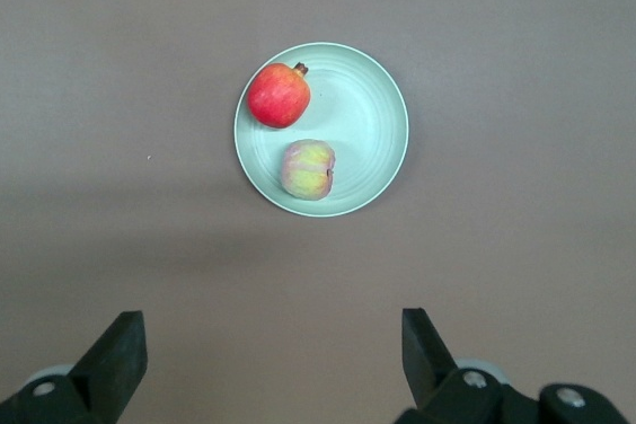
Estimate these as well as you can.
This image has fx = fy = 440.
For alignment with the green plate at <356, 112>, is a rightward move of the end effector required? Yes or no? Yes.
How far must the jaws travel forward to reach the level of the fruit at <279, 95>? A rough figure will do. 37 centimeters in the pointing direction.
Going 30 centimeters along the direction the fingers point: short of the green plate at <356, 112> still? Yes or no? Yes.
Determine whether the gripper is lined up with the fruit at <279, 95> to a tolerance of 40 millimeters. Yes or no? No.
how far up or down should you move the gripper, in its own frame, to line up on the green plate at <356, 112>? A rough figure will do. Move the gripper 7 centimeters up.
